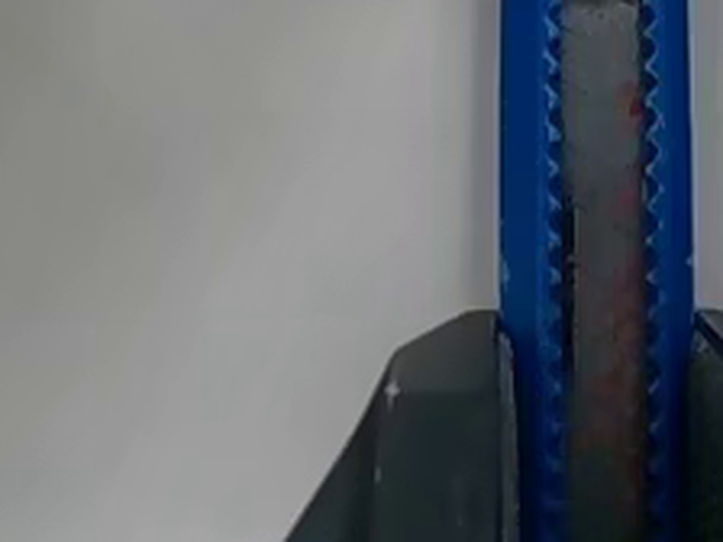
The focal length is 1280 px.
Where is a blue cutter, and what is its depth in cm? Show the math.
Position in the image: (598, 111)
Edge pixels: (501, 181), (688, 180)
Apparent size = sqrt((688 - 501)^2 + (181 - 180)^2) = 187 px
Real size ≈ 1.4 cm
Depth = focal length * real size / apparent size = 1280 * 1.4 / 187 = 9.6 cm
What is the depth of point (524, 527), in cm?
9.1
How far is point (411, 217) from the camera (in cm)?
10.8
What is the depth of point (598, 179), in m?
0.10
